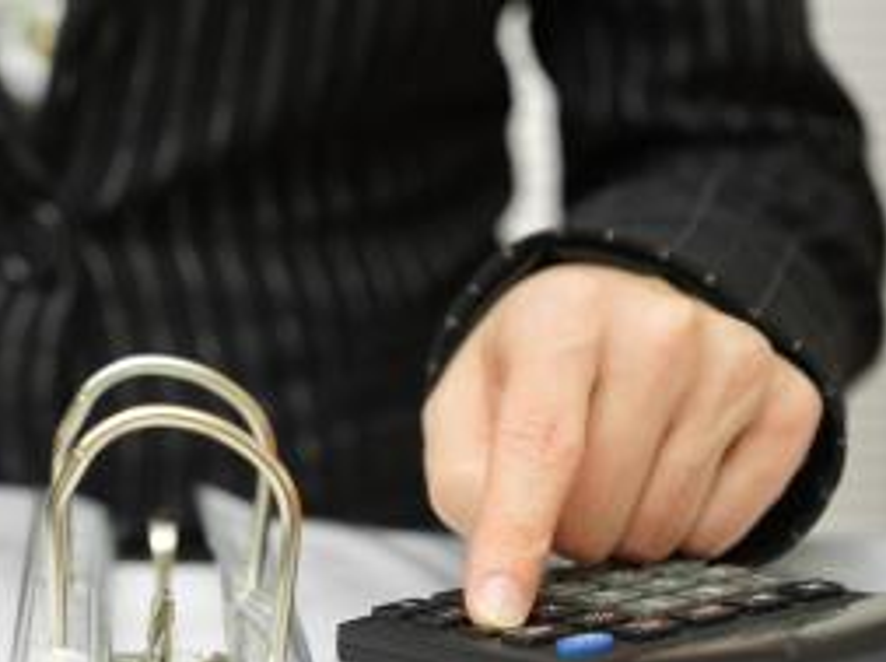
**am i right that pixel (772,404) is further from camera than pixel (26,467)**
nope

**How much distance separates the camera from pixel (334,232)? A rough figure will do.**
about 44 inches

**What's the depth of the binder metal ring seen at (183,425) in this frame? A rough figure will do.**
about 28 inches

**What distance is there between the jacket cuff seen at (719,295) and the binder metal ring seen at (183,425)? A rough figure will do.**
about 9 inches

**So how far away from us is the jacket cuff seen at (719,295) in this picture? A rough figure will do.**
about 34 inches

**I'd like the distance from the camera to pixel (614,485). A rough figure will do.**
about 32 inches

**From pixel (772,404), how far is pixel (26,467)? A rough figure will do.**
about 13 inches

